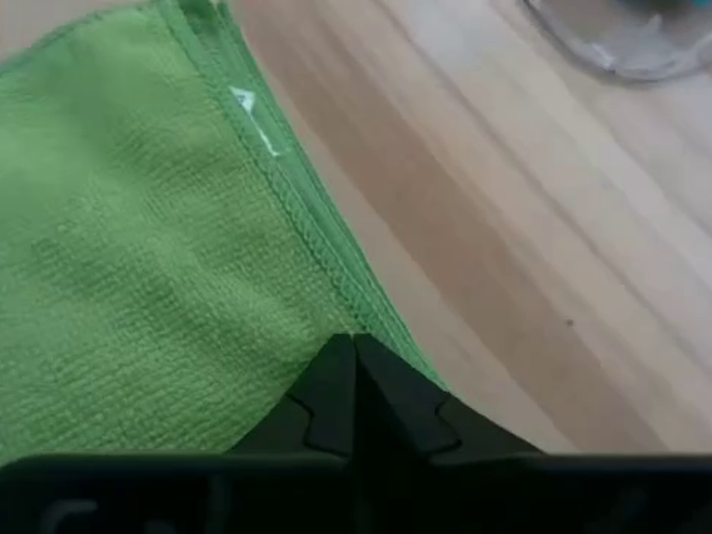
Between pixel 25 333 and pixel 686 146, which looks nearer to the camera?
pixel 25 333

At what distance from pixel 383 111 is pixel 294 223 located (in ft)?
0.174

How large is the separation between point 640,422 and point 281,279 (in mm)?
94

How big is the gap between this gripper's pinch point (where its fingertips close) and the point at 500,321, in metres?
0.040

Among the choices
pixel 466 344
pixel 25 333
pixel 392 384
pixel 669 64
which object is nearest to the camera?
pixel 392 384

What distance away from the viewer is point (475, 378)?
11.9cm

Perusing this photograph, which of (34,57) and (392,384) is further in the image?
(34,57)

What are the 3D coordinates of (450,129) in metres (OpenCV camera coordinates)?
(0.029, -0.042, 0.152)

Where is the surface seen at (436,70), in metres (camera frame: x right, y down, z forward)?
(0.026, -0.065, 0.162)

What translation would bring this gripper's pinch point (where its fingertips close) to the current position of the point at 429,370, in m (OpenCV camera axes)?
(0.016, 0.006, 0.007)

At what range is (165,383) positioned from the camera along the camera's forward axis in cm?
10.1

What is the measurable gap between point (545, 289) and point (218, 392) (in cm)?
8.9

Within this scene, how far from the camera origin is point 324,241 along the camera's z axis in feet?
0.393

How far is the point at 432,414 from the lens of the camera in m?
0.070

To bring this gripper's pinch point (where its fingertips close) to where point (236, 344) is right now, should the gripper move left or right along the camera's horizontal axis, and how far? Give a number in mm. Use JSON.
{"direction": "left", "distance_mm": 28}

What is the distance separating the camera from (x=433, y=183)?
14.2 cm

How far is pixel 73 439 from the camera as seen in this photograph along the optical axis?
94mm

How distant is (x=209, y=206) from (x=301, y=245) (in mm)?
25

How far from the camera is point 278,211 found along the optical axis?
0.121 m

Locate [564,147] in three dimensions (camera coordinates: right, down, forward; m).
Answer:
(0.066, -0.038, 0.158)

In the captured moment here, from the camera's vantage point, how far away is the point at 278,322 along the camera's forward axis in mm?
110

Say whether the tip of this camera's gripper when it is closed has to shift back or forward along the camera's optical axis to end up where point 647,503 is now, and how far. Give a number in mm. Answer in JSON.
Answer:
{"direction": "back", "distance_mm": 71}

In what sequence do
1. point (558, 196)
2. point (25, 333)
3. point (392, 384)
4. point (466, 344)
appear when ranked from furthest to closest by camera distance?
point (558, 196)
point (466, 344)
point (25, 333)
point (392, 384)

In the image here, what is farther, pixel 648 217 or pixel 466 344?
pixel 648 217

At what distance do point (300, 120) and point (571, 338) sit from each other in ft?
0.316

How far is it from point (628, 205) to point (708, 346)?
0.045 m

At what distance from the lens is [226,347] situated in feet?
0.346
